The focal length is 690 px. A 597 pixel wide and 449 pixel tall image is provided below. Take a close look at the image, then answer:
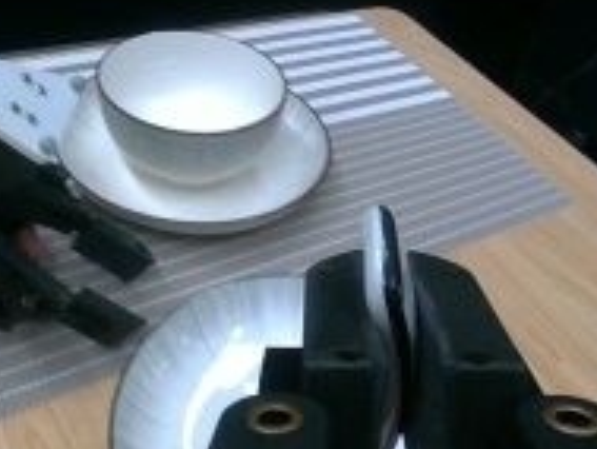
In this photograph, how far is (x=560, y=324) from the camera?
1.396ft

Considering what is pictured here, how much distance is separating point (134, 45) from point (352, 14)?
1.010 feet

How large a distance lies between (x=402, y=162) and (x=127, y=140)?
0.704 ft

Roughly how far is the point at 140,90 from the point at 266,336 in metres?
0.197

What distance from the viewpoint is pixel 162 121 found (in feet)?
1.543

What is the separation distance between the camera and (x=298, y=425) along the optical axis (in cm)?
6.8

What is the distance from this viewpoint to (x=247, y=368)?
34.5cm

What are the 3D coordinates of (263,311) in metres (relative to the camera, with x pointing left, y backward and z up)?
(0.018, -0.359, -0.046)

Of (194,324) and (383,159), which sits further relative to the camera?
(383,159)

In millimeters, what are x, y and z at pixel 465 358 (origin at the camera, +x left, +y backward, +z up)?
(-19, -76, -15)

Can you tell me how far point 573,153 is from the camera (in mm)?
575

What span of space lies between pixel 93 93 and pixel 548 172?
1.148 ft

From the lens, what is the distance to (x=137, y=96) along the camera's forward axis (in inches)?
17.99

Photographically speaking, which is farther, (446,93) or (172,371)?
(446,93)

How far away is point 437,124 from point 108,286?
311 millimetres

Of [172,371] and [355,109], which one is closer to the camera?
[172,371]

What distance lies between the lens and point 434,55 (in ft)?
2.174

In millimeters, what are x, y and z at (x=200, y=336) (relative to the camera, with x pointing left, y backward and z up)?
(49, -340, -56)

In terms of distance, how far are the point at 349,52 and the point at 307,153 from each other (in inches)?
7.71

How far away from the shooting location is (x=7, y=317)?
30.2 cm

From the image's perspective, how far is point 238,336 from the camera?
1.153 ft

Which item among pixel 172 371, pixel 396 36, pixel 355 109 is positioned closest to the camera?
pixel 172 371

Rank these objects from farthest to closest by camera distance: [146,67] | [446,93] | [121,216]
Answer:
1. [446,93]
2. [146,67]
3. [121,216]
